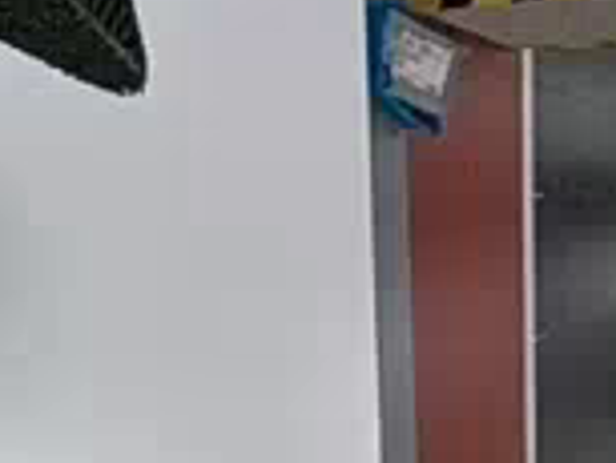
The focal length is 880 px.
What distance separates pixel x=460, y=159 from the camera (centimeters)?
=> 266.8 centimeters
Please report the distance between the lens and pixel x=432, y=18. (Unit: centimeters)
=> 237.3 centimeters
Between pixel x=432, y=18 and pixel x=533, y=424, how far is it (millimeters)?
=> 1678 millimeters
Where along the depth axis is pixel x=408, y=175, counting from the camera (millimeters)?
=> 2400 millimeters
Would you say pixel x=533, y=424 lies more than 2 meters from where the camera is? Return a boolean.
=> true
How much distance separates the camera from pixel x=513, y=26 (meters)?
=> 2.415 meters
